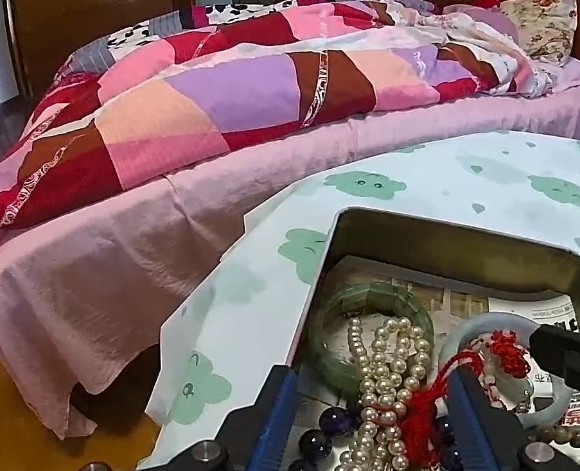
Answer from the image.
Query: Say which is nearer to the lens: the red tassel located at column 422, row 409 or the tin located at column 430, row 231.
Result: red tassel
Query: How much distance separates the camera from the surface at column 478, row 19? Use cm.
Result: 123.4
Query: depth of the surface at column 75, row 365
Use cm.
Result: 67.6
